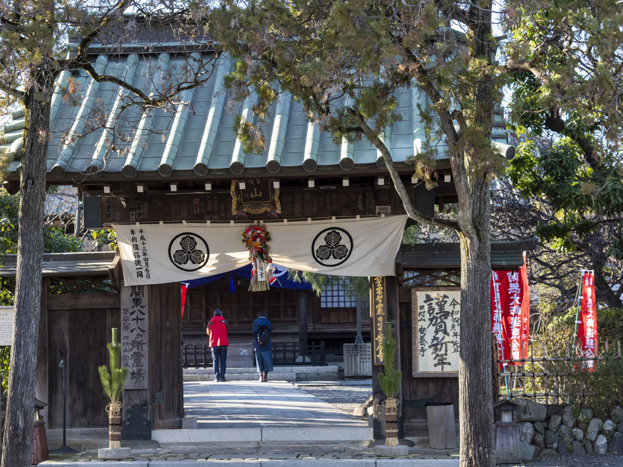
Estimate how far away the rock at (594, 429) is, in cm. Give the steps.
Opposite edges: (597, 418), (589, 440)
True size ≈ 33.5 cm
Apparent size = √((597 - 589)² + (440 - 418)²) = 23 px
Focal length ≈ 730 px
Distance from the camera = focal length · true size / apparent size = 730 · 33.5 / 23 = 1063.3 cm
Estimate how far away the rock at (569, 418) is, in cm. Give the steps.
Opposite edges: (565, 406), (571, 428)
True size ≈ 33.0 cm
Apparent size = √((571 - 565)² + (428 - 406)²) = 23 px
Distance from the camera = focal length · true size / apparent size = 730 · 33.0 / 23 = 1047.4 cm
